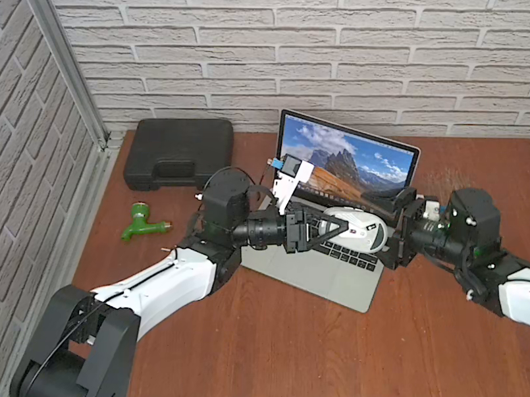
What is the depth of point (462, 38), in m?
1.053
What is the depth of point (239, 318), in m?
0.922
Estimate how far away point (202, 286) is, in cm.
63.0
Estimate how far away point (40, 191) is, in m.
0.995
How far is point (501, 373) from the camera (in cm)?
86.5
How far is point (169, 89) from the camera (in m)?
1.162
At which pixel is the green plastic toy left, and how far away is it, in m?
(141, 224), 1.043 m
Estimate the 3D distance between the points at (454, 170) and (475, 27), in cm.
33.4
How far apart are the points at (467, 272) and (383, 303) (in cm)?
30.9
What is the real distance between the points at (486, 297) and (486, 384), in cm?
29.8
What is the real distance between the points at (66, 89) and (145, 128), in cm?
19.3
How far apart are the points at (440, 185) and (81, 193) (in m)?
0.872
